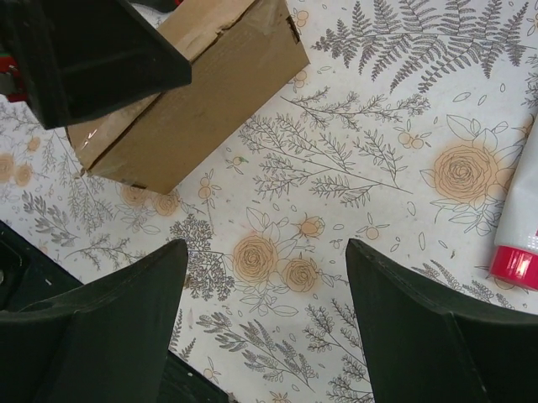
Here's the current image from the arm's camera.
To get the red cap seen at (514, 266) over to the taped box seen at (241, 45), would it have to go right or left in the image?
Answer: left
The taped box seen at (241, 45) is the goal: which vertical direction on screen gets the red cap seen at (514, 266) there?
Answer: up
